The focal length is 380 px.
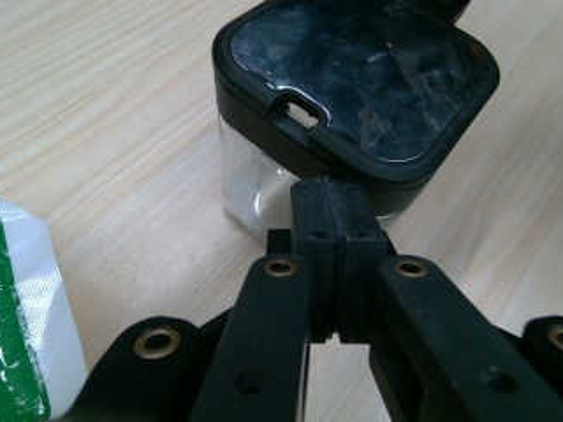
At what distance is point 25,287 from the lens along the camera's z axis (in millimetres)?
104

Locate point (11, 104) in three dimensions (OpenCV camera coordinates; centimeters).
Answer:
(-13.7, -5.4, 19.9)

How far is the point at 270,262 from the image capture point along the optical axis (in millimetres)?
77

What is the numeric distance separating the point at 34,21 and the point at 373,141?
232mm

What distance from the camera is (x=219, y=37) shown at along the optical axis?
110 millimetres

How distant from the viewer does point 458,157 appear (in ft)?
0.702

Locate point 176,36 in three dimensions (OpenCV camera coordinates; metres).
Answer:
(-0.064, -0.107, 0.235)

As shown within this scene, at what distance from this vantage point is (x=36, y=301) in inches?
4.05

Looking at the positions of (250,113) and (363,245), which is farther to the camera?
(250,113)

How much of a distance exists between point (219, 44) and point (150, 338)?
0.270 feet

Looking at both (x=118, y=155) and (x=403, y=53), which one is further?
(x=118, y=155)

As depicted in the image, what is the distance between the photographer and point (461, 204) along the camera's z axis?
19.9 centimetres

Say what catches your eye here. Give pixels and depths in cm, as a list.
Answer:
- lid (354,80): 10.8 cm

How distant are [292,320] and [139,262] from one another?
12.3 cm

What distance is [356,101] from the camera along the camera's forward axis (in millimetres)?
104

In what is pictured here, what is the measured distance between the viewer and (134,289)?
0.161 m

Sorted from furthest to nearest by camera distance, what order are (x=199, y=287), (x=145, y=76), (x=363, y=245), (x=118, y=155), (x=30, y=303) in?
(x=145, y=76) → (x=118, y=155) → (x=199, y=287) → (x=30, y=303) → (x=363, y=245)

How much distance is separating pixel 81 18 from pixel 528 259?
287 mm
